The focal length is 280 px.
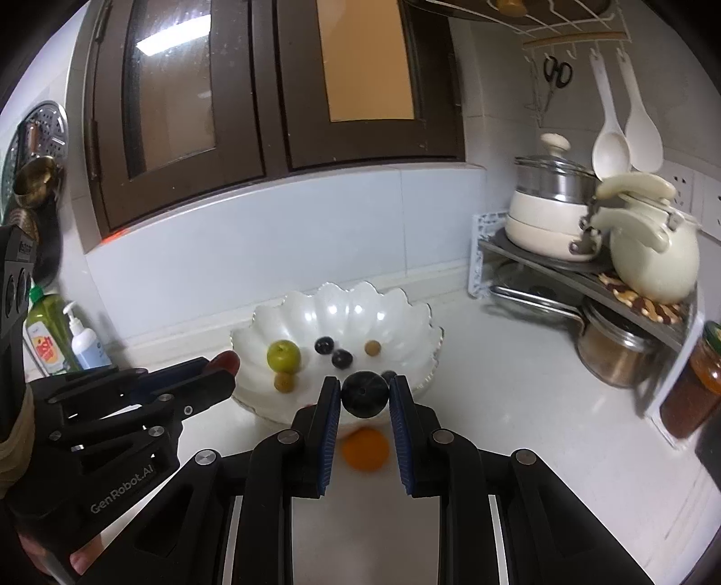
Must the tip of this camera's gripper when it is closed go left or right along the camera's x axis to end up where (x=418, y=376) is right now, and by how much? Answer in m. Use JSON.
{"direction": "right", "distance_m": 0.059}

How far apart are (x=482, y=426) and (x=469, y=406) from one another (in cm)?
3.4

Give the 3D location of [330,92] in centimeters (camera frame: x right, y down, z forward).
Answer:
(-6.1, -39.0, 38.3)

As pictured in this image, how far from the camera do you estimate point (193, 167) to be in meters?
0.370

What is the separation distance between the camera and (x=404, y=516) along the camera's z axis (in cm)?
20.2

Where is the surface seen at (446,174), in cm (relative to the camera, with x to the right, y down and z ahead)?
(14.7, -24.3, 44.4)

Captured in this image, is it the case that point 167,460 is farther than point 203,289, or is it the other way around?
point 203,289

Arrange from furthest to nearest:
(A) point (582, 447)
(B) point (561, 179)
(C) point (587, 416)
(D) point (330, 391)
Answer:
(B) point (561, 179)
(C) point (587, 416)
(A) point (582, 447)
(D) point (330, 391)

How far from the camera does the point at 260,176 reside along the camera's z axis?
16.55 inches

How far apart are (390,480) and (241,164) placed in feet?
1.667

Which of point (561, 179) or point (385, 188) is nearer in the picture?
point (561, 179)

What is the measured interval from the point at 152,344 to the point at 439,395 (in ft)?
1.658

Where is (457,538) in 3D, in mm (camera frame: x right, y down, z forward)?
(20, 48, 41)

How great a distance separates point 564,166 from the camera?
278 mm

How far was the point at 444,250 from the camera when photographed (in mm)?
519

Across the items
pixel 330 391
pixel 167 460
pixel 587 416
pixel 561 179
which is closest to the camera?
pixel 167 460

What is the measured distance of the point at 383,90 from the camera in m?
0.410

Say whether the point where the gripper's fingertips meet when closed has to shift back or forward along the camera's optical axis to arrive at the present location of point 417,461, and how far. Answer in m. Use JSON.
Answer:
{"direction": "back", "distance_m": 0.057}

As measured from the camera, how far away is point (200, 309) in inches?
16.89

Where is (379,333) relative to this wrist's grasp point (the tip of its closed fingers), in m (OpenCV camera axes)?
(0.021, 0.000, 0.294)

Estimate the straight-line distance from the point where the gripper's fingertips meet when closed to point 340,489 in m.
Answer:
0.179

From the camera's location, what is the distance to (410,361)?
1.155ft

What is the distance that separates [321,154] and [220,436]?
18.39 inches

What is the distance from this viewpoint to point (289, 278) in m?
0.456

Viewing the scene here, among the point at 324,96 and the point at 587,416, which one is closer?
the point at 587,416

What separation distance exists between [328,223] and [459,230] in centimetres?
25.7

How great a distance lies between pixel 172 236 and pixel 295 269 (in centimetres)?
22.0
